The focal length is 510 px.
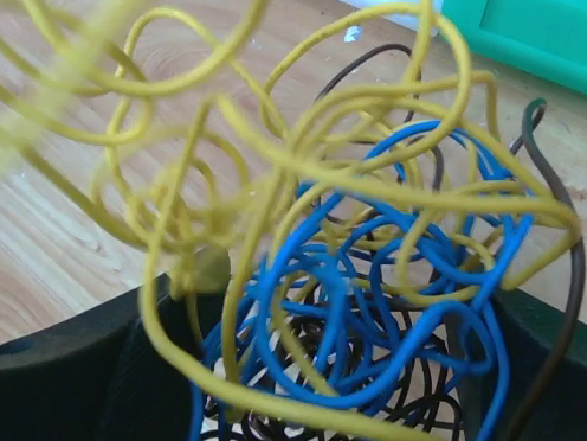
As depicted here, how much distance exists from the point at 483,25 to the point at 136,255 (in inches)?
6.72

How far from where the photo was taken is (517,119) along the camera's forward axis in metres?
0.19

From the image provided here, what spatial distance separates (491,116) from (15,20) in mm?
268

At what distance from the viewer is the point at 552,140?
185mm

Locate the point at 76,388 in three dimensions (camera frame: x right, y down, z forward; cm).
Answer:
(-2.8, 2.2, 7.2)

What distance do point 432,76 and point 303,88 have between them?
0.06 m

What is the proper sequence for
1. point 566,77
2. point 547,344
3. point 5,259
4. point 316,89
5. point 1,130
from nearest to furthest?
1. point 547,344
2. point 566,77
3. point 316,89
4. point 5,259
5. point 1,130

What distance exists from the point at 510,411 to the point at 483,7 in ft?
0.45

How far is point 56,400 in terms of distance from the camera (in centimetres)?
6.8

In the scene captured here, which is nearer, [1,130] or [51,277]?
[51,277]

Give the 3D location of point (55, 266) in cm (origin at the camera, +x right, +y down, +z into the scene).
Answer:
(-10.6, 2.0, 24.5)

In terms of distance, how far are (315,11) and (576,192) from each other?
14.3cm

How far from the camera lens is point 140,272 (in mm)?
230

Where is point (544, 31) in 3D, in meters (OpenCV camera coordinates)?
(0.084, -0.063, 0.157)

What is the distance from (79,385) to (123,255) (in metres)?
0.17

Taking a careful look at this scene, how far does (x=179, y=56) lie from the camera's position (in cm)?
25.5

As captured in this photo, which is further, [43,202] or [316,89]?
[43,202]

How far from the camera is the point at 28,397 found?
0.06 metres

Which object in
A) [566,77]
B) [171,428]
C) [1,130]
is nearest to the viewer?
[171,428]

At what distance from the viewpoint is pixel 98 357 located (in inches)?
3.08

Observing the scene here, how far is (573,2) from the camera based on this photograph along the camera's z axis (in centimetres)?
14.9

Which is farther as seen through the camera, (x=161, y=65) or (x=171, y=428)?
(x=161, y=65)

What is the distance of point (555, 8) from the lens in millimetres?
153
